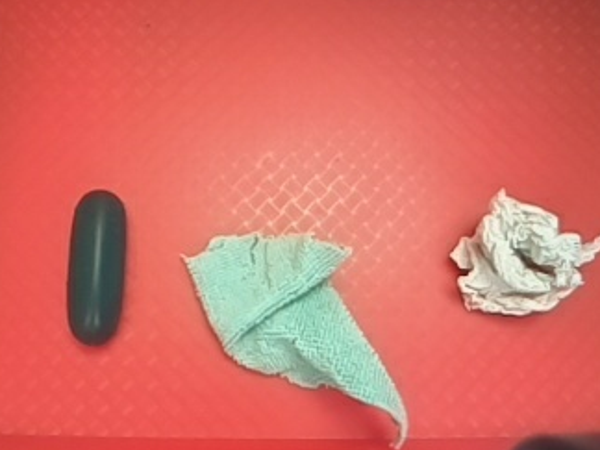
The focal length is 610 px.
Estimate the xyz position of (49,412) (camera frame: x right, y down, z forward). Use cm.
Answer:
(-12.7, 9.4, 29.4)

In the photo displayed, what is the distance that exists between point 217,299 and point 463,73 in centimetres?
18.0

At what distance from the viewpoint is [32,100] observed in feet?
1.066

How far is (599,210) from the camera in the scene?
0.331m

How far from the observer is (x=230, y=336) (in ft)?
0.974

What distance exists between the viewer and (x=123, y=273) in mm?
301

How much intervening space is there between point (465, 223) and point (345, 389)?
11.0cm

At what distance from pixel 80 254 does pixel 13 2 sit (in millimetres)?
153

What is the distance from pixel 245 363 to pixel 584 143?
21.7 cm

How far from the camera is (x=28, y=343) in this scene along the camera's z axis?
30.0 centimetres

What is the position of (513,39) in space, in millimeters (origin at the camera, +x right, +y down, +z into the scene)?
(118, -102, 347)

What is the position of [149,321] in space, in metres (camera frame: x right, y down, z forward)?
(-0.077, 0.048, 0.305)

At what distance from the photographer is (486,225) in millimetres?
310

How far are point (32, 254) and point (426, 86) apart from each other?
22.7 cm

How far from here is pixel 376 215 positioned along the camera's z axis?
32.3cm

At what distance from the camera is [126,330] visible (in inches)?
11.96

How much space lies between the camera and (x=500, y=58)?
0.344 meters

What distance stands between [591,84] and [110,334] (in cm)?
29.1
